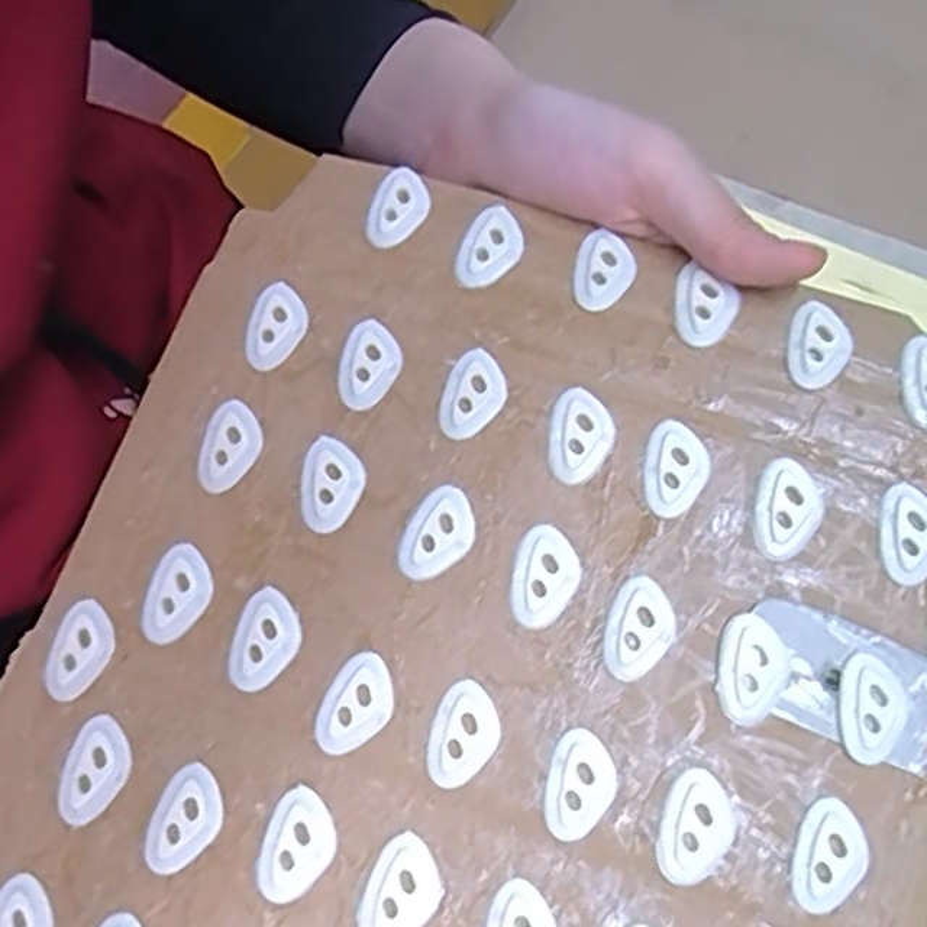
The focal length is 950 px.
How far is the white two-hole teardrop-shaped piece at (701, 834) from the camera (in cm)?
23.1
